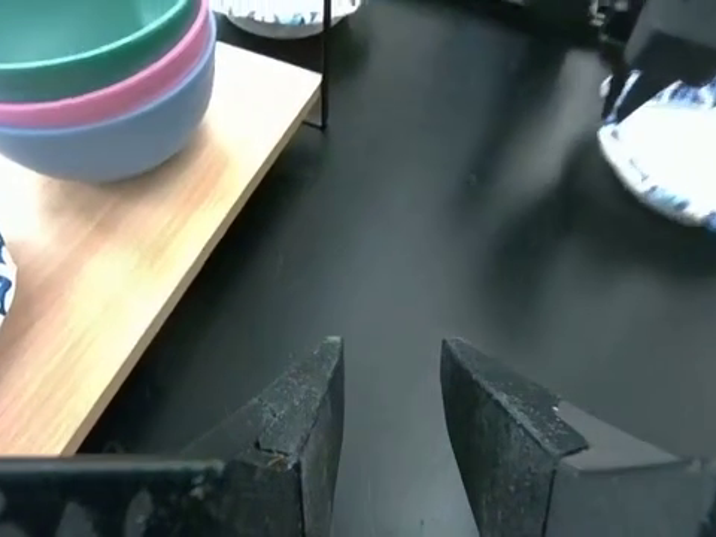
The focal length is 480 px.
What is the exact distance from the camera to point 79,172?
0.817ft

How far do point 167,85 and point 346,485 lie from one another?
0.730ft

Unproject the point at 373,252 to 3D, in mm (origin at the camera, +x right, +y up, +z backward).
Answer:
(11, 11, -335)

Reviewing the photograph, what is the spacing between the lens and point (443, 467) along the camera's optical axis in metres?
0.264

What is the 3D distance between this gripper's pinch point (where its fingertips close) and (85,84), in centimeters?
18.6

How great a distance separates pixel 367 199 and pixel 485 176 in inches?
3.82

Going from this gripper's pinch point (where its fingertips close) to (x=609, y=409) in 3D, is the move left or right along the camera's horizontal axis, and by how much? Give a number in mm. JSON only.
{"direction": "right", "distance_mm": 142}

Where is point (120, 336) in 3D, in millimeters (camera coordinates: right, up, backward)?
(-123, -35, -245)

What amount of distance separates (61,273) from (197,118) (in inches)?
4.48

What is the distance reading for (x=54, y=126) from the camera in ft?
0.702

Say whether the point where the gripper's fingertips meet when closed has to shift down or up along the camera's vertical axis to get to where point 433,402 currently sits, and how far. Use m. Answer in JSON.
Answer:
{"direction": "down", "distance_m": 0.058}

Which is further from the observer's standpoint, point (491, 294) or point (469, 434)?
point (491, 294)

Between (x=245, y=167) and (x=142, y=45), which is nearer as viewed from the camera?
(x=142, y=45)

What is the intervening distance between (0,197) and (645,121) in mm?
470

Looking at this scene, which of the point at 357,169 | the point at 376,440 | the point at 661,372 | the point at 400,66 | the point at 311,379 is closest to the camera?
the point at 311,379

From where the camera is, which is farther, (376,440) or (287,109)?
(287,109)

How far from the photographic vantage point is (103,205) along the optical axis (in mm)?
285

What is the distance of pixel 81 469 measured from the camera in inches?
1.37

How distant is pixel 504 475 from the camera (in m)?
0.072

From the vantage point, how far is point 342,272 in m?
0.324

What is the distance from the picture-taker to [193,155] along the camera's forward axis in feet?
1.019

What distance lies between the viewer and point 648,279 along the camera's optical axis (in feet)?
1.118

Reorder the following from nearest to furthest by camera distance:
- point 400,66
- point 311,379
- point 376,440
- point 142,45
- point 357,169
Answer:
point 311,379 < point 142,45 < point 376,440 < point 357,169 < point 400,66

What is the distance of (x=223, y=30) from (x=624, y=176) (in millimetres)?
370

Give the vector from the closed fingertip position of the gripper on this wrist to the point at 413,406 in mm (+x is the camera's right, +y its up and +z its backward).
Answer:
(24, -60, -171)

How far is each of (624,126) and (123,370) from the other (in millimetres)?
393

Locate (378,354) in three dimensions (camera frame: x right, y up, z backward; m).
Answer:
(0.012, -0.052, -0.296)
